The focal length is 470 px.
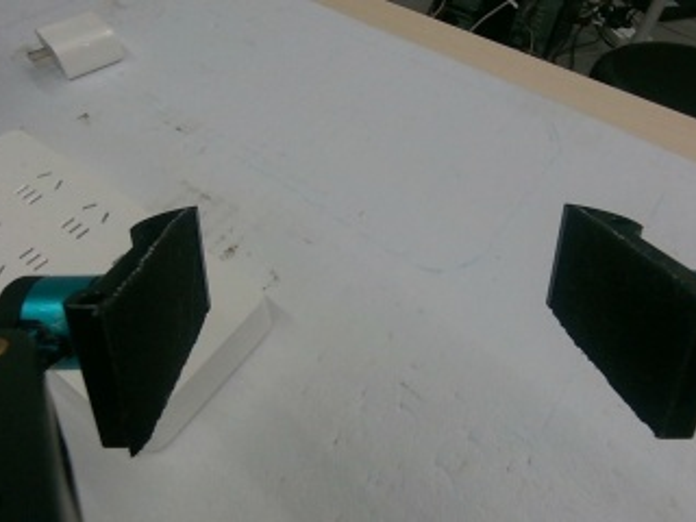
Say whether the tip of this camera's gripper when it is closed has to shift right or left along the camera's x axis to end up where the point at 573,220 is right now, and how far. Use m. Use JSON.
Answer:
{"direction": "right", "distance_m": 0.042}

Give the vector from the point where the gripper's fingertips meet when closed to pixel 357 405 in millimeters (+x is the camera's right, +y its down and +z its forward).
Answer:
(-2, 63, 113)

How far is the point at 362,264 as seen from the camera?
10.81 inches

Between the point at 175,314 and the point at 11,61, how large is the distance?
0.427 meters

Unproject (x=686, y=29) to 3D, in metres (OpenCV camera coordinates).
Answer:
(1.233, -0.846, 1.730)

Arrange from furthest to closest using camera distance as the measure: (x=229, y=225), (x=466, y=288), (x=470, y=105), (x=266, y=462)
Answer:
(x=470, y=105) > (x=229, y=225) > (x=466, y=288) > (x=266, y=462)

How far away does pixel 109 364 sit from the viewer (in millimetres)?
72

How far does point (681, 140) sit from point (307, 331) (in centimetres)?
31.9

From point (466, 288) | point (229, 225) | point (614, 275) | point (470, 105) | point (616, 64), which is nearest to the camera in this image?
point (614, 275)

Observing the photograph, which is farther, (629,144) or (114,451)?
(629,144)

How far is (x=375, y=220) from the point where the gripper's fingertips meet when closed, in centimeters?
18.5

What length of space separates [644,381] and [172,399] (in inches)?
6.83

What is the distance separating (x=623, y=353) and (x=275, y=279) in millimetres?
201

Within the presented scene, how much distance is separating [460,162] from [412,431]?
0.621 ft

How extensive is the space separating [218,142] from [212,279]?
14.3cm

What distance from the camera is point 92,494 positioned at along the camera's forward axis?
20.0cm

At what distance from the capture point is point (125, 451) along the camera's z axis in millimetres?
211

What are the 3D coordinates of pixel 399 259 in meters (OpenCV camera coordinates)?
(0.030, -0.001, 0.277)

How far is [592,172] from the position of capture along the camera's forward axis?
1.063 feet

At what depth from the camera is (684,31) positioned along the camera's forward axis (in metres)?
1.724

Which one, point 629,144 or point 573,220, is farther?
point 629,144

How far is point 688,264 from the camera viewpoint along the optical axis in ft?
0.916

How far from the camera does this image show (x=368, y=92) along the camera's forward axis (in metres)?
0.374

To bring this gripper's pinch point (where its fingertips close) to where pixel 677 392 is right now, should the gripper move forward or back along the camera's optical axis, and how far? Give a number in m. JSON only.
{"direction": "back", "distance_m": 0.035}

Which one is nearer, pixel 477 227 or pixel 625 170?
pixel 477 227

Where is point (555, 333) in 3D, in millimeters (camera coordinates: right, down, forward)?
(109, 38, 251)

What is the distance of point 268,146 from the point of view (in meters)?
0.334
